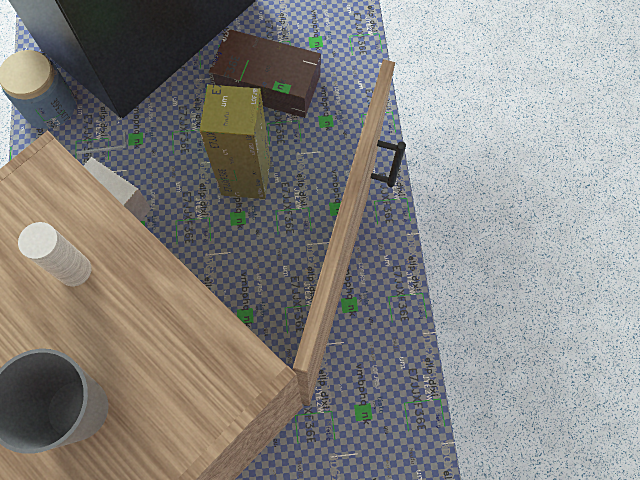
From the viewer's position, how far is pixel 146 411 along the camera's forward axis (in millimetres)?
571

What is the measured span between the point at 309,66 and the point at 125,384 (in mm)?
637

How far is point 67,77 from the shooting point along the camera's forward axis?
3.615 feet

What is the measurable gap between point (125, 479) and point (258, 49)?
72.0 centimetres

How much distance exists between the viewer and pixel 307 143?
3.495 ft

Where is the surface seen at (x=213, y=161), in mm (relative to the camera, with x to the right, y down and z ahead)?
(-151, -111, 915)

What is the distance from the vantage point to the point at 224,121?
837 millimetres

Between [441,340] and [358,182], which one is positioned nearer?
[358,182]

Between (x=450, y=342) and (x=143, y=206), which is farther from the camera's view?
(x=450, y=342)

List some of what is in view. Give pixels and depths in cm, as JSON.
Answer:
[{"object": "box", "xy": [268, 70], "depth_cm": 103.8}, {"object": "cup", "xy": [47, 402], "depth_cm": 56.4}]

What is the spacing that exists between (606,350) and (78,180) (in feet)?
4.742

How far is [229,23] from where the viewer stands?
113.9cm

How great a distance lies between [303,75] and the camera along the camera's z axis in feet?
3.396

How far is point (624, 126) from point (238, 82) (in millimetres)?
1311

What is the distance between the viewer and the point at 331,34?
1.136 metres

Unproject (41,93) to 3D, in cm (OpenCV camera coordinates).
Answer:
(-42.5, -22.4, 98.5)

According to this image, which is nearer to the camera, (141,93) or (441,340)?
(141,93)

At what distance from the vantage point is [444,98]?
1892 mm
